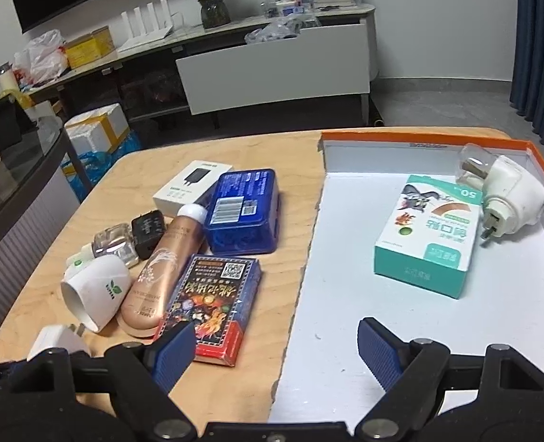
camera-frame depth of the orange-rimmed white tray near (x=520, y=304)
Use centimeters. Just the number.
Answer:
21.1
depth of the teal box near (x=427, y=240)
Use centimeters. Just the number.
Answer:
23.7
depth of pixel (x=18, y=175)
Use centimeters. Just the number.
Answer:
44.9
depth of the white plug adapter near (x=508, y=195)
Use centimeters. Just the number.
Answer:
24.1
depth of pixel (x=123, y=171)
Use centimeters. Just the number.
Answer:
49.2
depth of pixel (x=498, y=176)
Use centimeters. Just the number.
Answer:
25.7
